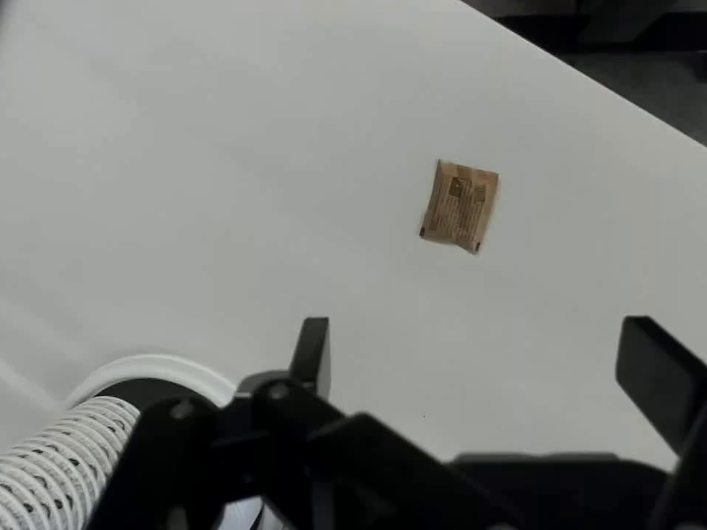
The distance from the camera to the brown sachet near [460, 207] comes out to 41.9 cm.
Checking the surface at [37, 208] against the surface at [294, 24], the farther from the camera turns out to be the surface at [37, 208].
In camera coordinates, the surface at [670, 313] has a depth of 40.0 cm.
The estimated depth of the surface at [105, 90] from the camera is 47.1 cm.
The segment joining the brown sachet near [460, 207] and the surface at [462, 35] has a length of 12.8 cm.
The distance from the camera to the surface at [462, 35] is 39.9 cm.
